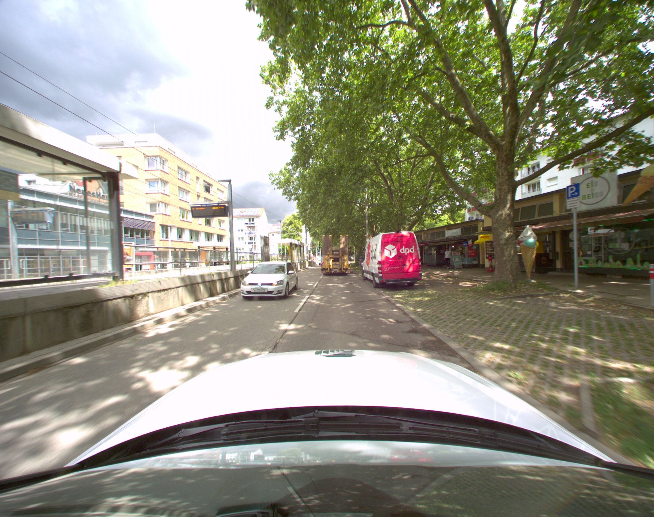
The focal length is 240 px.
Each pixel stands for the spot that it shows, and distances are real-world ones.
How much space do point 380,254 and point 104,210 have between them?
357 inches

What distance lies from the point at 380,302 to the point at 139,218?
1213 inches

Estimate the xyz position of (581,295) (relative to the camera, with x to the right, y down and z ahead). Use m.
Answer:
(7.18, 1.09, 7.03)

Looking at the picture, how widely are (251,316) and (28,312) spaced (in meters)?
3.78

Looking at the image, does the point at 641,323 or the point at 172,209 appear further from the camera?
the point at 172,209

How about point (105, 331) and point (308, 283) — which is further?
point (308, 283)

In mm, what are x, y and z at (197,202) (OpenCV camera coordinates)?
(-6238, -2494, 11429)

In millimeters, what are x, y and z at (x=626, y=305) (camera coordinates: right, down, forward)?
(7133, 1158, 5929)

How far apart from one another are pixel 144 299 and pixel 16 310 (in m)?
2.42

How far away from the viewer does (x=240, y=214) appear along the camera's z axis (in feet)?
239

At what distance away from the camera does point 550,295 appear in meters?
7.53

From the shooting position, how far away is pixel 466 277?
43.6 ft

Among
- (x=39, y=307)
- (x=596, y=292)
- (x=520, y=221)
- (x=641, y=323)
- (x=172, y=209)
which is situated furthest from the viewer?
(x=172, y=209)

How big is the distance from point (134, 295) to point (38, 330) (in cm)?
187

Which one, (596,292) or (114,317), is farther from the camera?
(596,292)

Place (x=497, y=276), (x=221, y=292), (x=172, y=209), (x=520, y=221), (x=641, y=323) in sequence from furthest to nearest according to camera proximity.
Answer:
(x=172, y=209) > (x=520, y=221) > (x=221, y=292) > (x=497, y=276) > (x=641, y=323)

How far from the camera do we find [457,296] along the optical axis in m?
8.38

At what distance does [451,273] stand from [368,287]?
7.34 meters

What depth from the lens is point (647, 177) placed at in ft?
28.0

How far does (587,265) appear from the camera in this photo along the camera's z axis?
34.3ft

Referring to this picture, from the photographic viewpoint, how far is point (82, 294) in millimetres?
4496

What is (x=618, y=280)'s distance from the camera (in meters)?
8.64

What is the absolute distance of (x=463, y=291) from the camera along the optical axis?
8.94 meters
